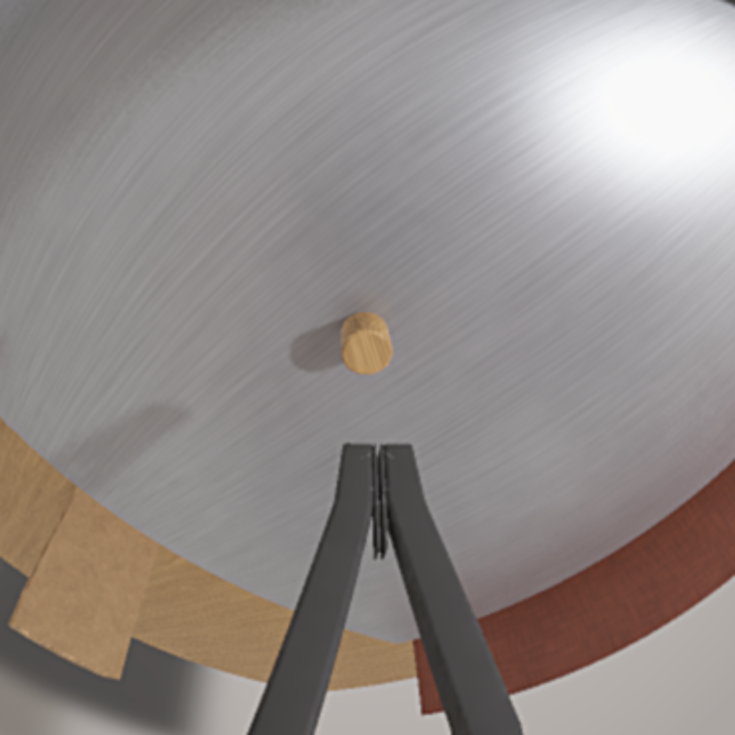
The range from the camera to the cylinder at pixel (365, 343) is 16 cm.
The z-distance from the camera to pixel (173, 431) is 21 cm.
Pixel (239, 269) and the cylinder at pixel (365, 343) are 7 cm apart.
The z-distance from the camera to pixel (239, 269) is 16 cm.
Looking through the camera, pixel (707, 515) is about 33 cm away.
